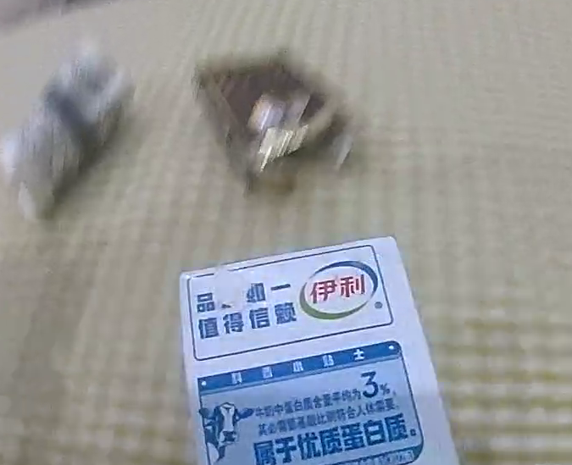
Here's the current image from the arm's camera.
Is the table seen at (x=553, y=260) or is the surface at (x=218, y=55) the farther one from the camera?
the surface at (x=218, y=55)
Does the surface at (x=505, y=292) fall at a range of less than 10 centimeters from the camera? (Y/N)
N
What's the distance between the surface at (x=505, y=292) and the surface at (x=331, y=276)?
9.4 centimeters
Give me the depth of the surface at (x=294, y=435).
9.2 centimeters
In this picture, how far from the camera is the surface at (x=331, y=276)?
11.1 centimeters
